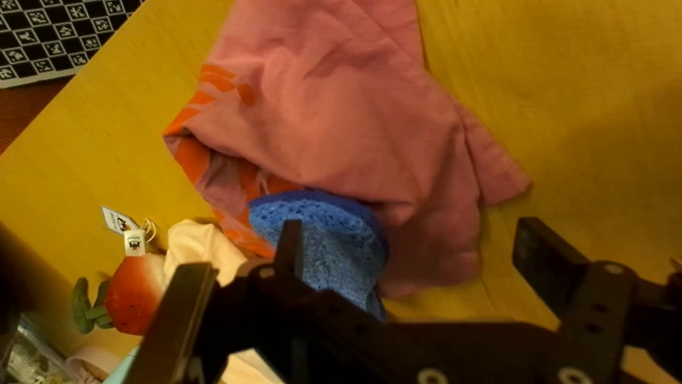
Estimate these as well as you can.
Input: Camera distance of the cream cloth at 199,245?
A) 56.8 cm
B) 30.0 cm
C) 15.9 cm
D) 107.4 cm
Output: B
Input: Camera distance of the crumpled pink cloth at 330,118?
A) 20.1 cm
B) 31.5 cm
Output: A
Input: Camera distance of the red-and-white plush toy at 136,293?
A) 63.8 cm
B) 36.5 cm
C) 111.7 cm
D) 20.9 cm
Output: B
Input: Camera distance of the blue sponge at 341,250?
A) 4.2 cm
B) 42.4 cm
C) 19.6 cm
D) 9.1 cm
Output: C
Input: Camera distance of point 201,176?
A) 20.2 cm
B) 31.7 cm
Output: A
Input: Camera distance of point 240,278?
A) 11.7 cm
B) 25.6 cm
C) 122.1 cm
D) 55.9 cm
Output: A
